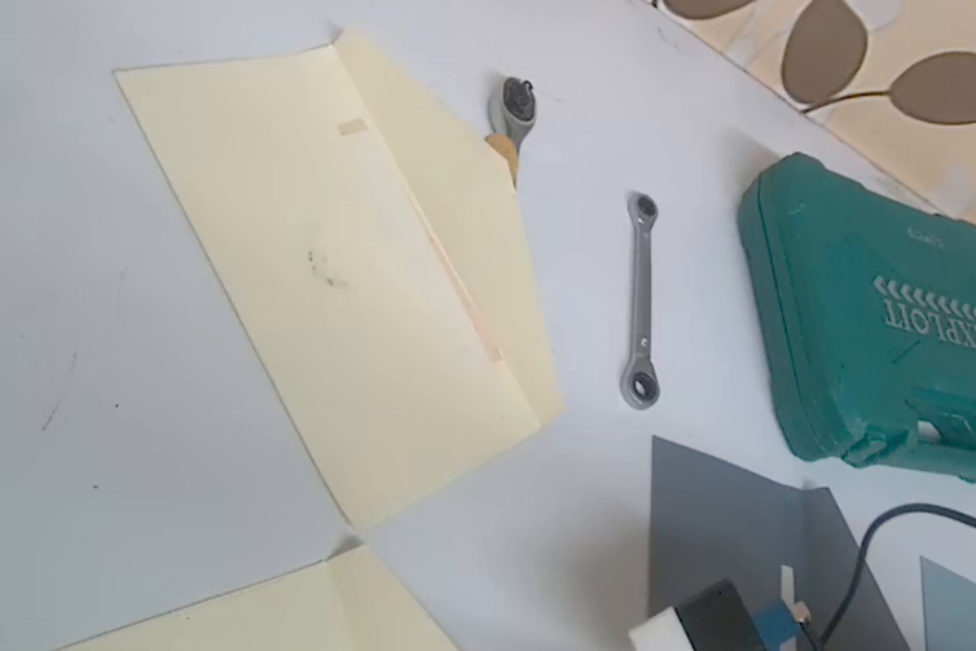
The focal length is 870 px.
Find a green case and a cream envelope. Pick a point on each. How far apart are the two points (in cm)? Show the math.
Green case: at (897, 346), depth ≈ 55.3 cm
Cream envelope: at (354, 216), depth ≈ 42.6 cm
Offset across the image ≈ 31.5 cm
Depth offset = 55.3 - 42.6 = 12.7 cm
Total distance = √(offset across the image² + depth offset²) = √(31.5² + 12.7²) = 34.0 cm
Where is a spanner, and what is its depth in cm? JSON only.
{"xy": [638, 385], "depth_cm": 48.5}
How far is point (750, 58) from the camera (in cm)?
72.0
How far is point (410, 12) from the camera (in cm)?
50.9
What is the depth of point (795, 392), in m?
0.52
